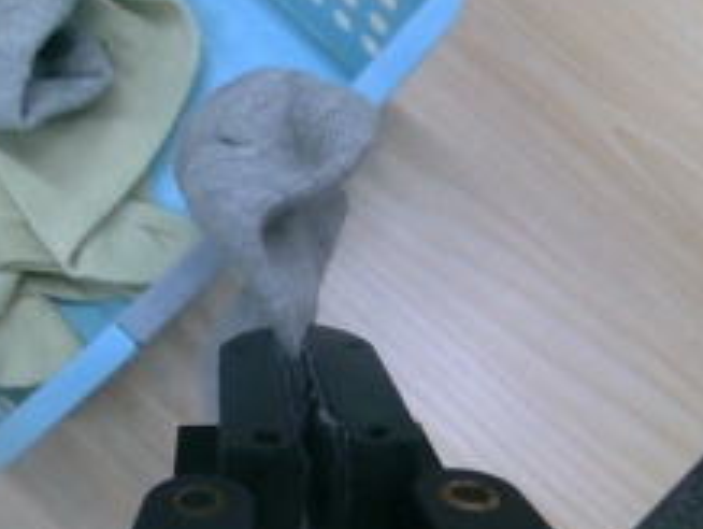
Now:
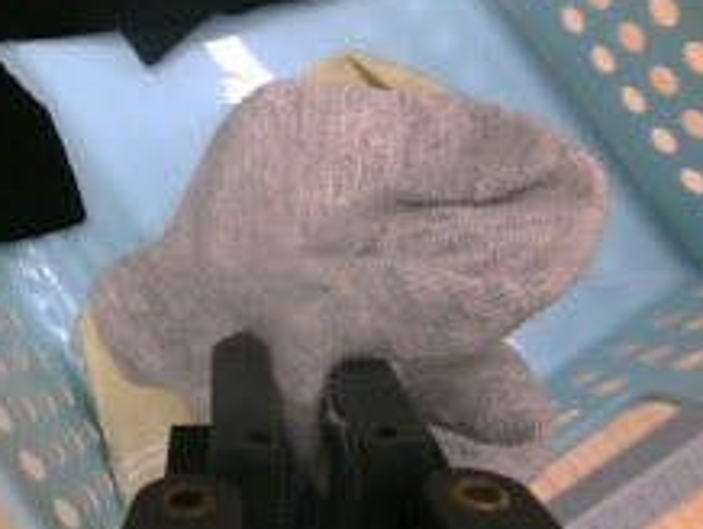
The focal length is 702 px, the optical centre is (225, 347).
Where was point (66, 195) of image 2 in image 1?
out of view
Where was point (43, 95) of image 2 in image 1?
out of view
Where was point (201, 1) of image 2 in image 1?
out of view
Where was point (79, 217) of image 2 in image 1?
out of view
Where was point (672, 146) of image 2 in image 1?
out of view
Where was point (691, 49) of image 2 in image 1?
out of view
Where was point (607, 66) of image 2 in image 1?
out of view
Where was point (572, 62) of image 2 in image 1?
out of view
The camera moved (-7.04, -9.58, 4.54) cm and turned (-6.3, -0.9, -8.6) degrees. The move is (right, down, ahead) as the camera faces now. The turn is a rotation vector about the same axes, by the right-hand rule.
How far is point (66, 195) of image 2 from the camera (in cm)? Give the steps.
Same point in image 1: out of view, so can't triangulate
Depth by eye ≈ 23.8 cm
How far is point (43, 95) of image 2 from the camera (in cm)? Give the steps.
Same point in image 1: out of view, so can't triangulate
Depth by eye ≈ 24.3 cm
